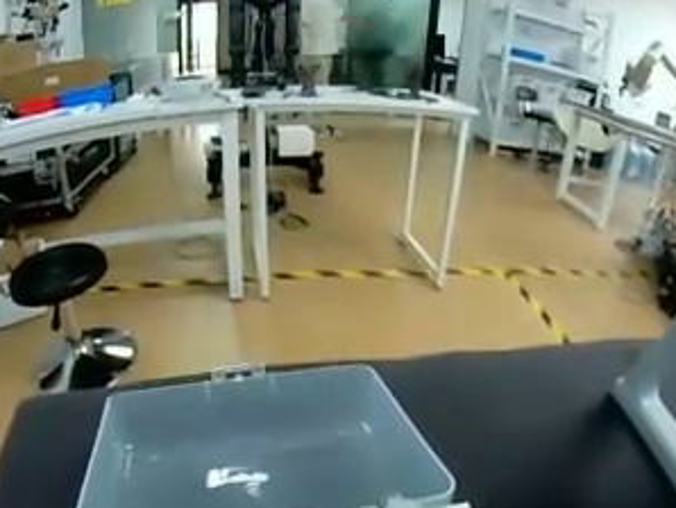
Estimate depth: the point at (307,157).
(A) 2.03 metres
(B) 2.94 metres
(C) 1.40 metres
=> (B)
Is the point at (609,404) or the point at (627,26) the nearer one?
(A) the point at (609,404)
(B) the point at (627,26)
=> (A)
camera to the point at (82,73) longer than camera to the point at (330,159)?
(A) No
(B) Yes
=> (A)
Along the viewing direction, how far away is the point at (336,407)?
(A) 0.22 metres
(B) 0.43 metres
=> (A)
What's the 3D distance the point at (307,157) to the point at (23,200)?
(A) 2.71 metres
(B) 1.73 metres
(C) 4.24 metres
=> (B)
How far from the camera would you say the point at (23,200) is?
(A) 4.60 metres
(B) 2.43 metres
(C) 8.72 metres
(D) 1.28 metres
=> (B)
